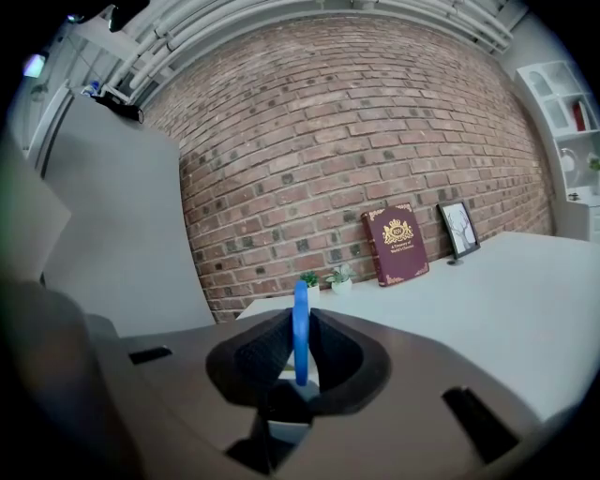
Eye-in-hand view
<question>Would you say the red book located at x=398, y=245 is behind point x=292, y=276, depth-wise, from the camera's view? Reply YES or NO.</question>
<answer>NO</answer>
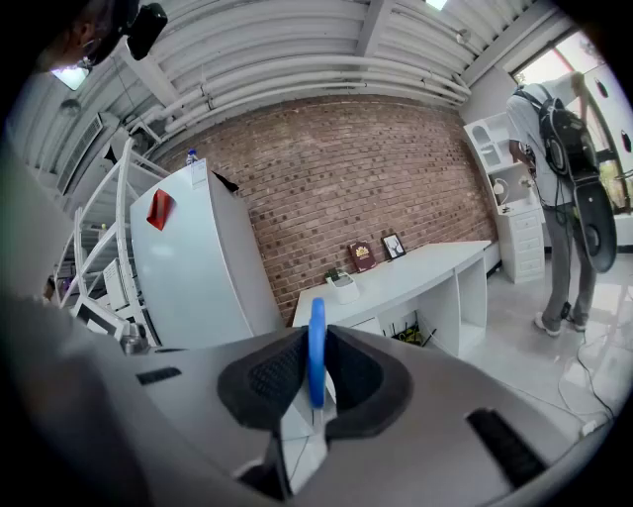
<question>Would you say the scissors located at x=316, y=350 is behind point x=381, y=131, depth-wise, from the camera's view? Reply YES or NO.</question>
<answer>NO</answer>
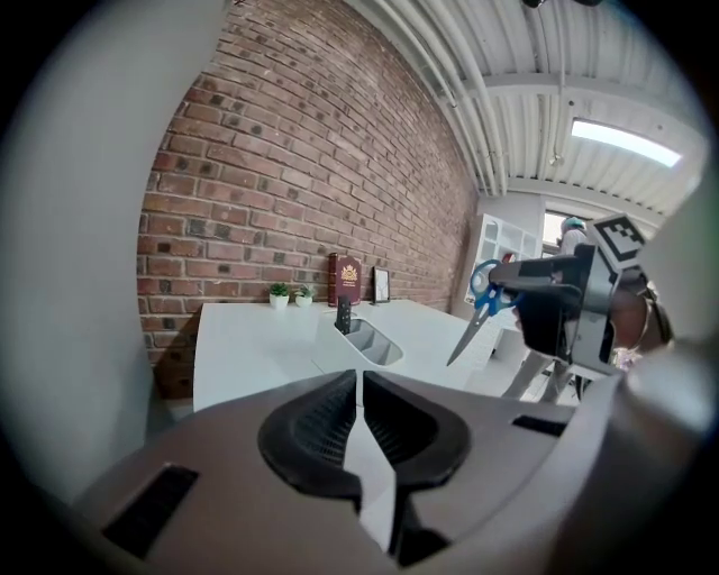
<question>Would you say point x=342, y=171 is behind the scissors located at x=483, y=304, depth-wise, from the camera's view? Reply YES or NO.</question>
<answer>YES</answer>
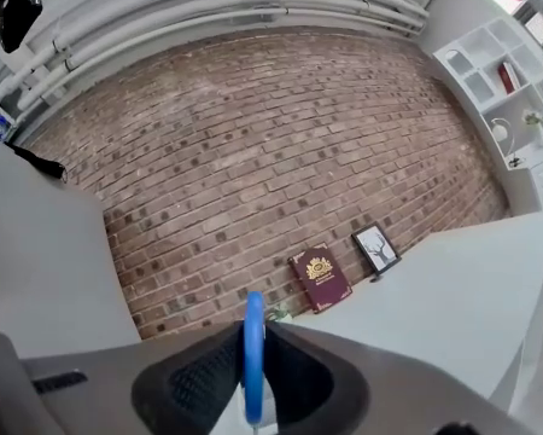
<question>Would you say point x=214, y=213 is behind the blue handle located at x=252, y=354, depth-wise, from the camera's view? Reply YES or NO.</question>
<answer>YES</answer>
